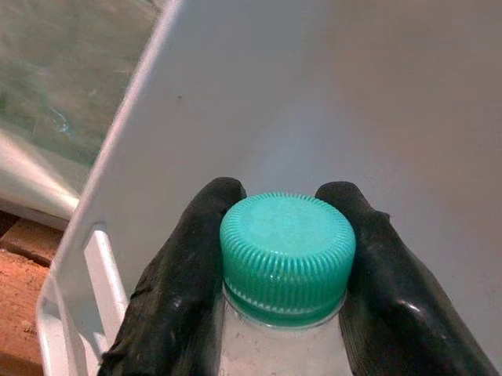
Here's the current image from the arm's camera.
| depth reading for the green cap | 6.4 cm |
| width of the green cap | 2.7 cm |
